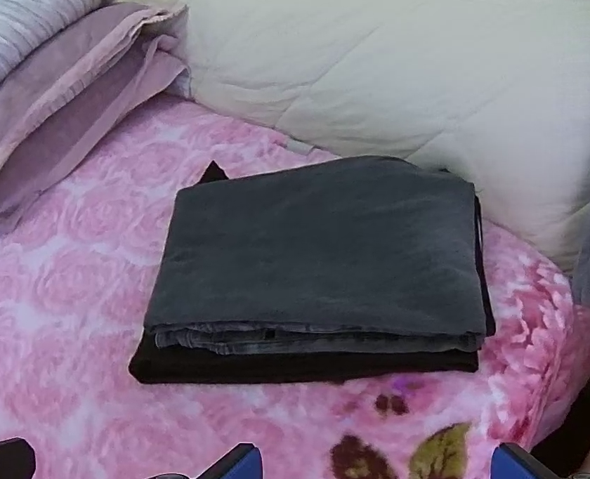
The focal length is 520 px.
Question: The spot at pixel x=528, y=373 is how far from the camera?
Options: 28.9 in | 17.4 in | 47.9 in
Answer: 17.4 in

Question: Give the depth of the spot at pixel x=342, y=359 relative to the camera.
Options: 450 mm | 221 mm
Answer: 450 mm

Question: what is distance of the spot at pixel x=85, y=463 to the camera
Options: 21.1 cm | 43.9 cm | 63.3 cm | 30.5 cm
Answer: 43.9 cm

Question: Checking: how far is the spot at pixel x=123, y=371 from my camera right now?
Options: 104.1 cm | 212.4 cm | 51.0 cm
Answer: 51.0 cm

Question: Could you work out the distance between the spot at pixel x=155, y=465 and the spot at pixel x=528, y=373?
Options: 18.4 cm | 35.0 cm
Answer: 35.0 cm

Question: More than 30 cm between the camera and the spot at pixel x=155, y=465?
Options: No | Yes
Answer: Yes

